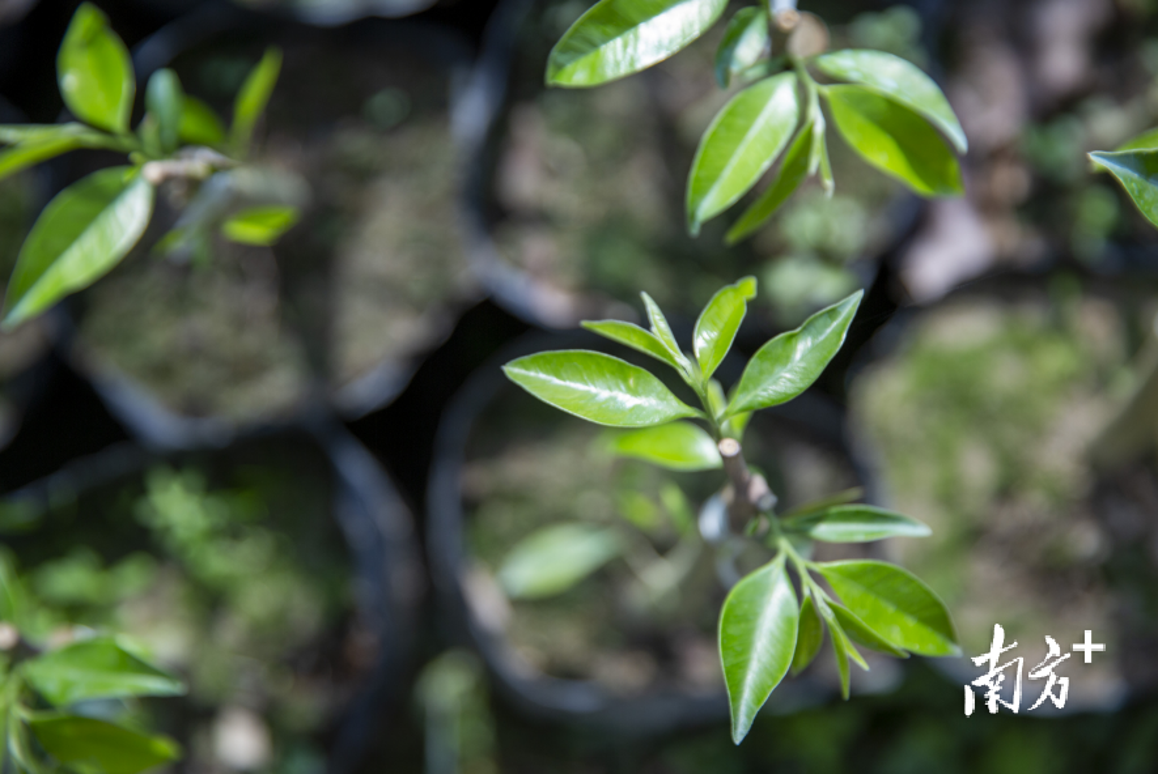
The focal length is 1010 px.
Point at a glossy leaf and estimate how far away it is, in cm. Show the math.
Location: (597, 388)
Edges: (505, 365), (699, 415)
Size in pixels = sqrt((699 - 505)^2 + (415 - 365)^2) = 200 px
Actual size ≈ 5.4 cm
Depth = focal length * actual size / size in pixels = 1010 * 5.4 / 200 = 27.3 cm
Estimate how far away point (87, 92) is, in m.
0.341
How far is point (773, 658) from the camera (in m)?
0.274
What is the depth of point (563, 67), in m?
0.293
